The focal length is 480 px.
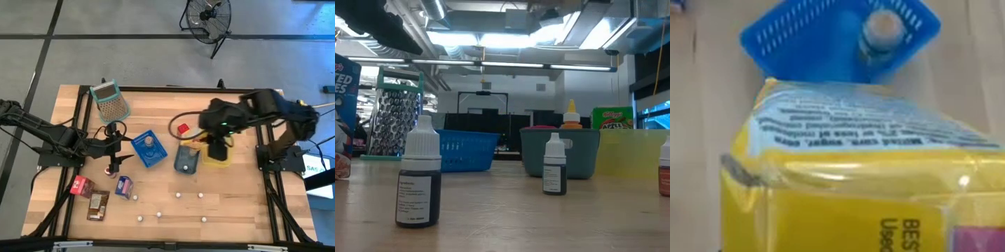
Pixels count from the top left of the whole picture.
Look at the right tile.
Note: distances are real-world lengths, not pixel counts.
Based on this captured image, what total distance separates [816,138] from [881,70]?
423 mm

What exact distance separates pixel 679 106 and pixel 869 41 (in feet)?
0.643

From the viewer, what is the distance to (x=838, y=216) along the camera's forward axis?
0.197ft

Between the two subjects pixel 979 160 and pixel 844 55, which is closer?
pixel 979 160

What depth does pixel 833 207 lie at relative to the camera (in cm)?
6.0

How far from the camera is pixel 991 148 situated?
67 mm

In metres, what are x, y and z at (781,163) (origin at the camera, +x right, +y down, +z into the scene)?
(-0.007, 0.005, 0.061)

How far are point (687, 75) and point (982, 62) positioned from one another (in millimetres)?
302

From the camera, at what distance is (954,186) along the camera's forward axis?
2.43 inches

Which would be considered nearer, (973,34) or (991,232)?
(991,232)

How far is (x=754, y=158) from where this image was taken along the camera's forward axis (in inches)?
2.46

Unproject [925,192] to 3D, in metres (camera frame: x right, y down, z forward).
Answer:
(0.011, 0.009, 0.061)

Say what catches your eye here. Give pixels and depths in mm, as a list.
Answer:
- yellow cereal box (866,246): 60 mm

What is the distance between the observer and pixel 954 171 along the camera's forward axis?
0.062 m

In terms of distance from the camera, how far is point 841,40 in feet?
1.640

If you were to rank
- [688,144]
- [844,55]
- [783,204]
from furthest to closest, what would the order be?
[844,55] → [688,144] → [783,204]

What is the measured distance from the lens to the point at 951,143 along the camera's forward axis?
0.068 meters

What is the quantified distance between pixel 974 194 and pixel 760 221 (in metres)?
0.028
